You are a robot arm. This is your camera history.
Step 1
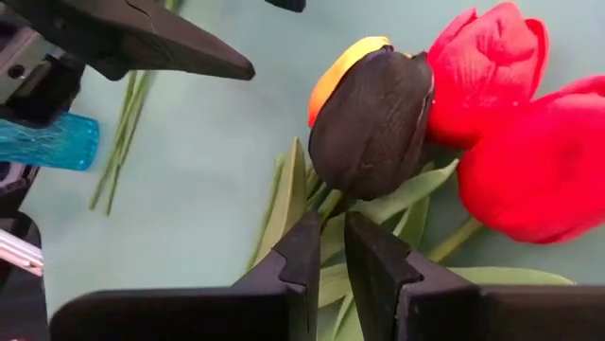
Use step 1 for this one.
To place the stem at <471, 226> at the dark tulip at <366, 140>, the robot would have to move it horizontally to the left in the image.
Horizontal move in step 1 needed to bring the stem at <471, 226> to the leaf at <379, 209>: left.
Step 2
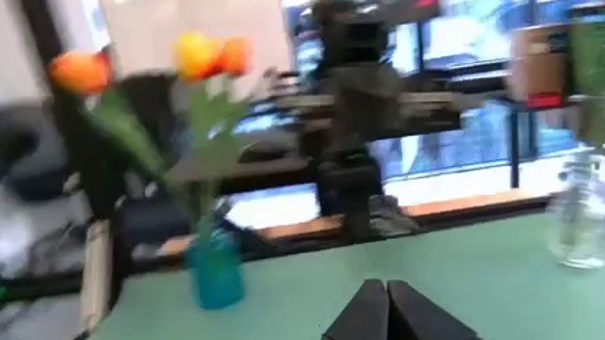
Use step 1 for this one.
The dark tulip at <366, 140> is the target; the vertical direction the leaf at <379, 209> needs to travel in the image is up.
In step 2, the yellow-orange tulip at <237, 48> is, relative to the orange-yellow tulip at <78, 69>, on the right.
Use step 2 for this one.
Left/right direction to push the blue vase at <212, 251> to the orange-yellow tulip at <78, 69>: left.
